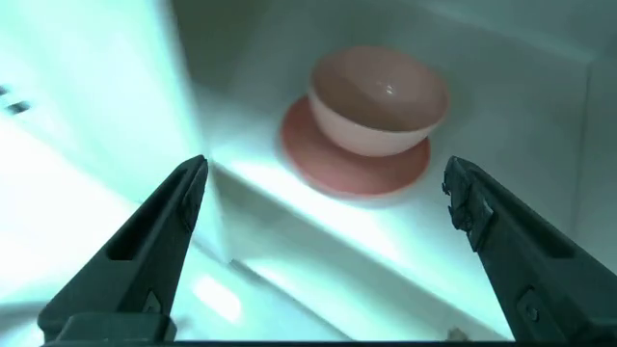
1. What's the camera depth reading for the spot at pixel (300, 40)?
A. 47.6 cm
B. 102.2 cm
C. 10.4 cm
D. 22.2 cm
A.
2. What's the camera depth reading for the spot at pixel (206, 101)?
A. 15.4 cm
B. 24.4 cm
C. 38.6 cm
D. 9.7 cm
C.
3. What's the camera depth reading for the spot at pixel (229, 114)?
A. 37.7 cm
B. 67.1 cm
A.
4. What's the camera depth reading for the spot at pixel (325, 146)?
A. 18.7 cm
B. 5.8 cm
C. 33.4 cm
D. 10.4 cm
C.
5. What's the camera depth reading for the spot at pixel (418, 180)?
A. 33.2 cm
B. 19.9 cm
A.
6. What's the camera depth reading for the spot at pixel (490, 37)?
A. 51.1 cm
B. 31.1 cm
A.
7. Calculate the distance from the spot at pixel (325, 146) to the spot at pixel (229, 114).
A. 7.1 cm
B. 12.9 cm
B.
